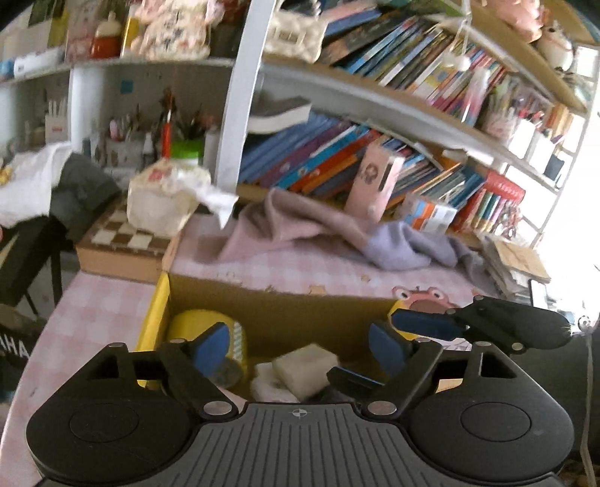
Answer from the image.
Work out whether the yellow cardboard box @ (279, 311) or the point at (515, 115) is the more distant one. The point at (515, 115)
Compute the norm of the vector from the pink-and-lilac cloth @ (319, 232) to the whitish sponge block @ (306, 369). 11.5 inches
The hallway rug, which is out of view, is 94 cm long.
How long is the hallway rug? 94 cm
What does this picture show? A black gripper reaches towards an open yellow box on a pink checked tablecloth, with a crumpled cloth and crowded bookshelves behind it.
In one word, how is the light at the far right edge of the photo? Overexposed
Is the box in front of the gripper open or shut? Open at the top
